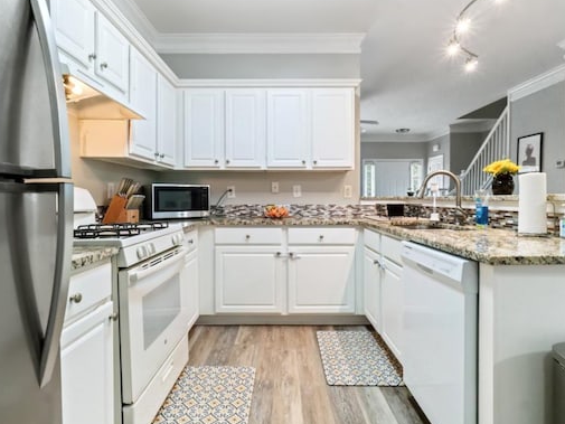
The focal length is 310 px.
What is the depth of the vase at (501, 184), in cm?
198.7
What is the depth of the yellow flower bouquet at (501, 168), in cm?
197.2
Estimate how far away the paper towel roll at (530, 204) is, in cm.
153.0
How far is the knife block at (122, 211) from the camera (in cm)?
213.7
